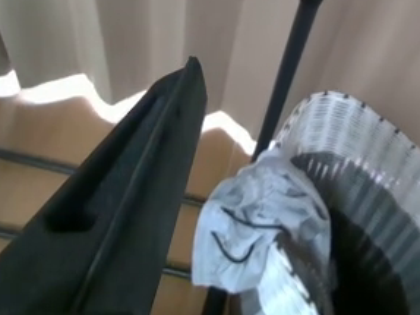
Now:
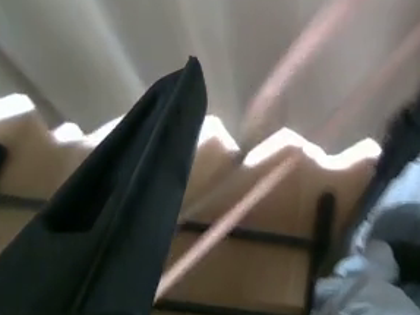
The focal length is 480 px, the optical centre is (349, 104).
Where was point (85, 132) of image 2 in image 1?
[23, 89]
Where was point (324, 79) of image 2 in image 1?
[261, 50]
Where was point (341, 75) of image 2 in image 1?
[277, 47]
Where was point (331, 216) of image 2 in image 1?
hidden
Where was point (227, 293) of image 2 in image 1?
hidden
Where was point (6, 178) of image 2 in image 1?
out of view
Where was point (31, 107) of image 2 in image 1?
out of view
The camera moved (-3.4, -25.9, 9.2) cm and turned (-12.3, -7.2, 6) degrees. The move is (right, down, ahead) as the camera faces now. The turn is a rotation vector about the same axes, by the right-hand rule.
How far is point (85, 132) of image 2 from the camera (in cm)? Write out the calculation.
In image 1: (23, 89)
Lens distortion: too large to triangulate
Estimated depth ≈ 102.4 cm
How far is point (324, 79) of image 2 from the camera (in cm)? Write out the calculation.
In image 1: (261, 50)
Lens distortion: small
Corrected for the turn = (261, 50) rotated by (12.3, 7.2, -6) degrees = (309, -50)
Shift in y = -50 − 79 = -129 px
Pixels from centre = -50 − 104 = -154 px
Depth = (focal length × move down − pixels from centre × move ahead) ÷ shift = (480 × (-25.9) − (-154) × 9.2) ÷ (-129) = (-12432 − (-1416.8)) ÷ (-129) = -11015.2 ÷ (-129) = 85.4 cm
